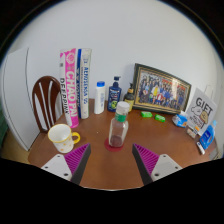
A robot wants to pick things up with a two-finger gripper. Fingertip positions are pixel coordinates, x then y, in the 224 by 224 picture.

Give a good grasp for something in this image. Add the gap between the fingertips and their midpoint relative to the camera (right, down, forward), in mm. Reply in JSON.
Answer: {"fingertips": [[112, 111], [130, 115]], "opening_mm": 60, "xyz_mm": [28, 7, 275]}

